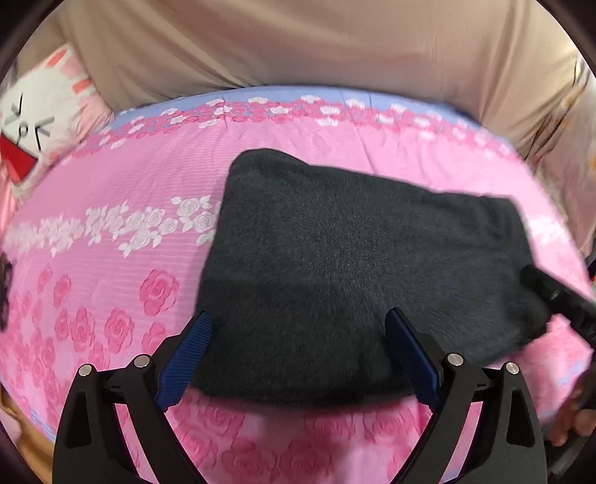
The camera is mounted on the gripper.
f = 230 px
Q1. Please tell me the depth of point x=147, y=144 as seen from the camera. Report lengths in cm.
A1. 28.9 centimetres

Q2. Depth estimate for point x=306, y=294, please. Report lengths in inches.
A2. 5.1 inches

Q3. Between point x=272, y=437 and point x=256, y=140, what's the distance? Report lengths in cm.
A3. 31.9 centimetres

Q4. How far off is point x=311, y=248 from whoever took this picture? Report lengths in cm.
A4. 15.1 centimetres

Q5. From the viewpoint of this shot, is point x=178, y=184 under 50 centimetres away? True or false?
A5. true

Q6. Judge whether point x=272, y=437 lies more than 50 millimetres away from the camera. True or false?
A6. true

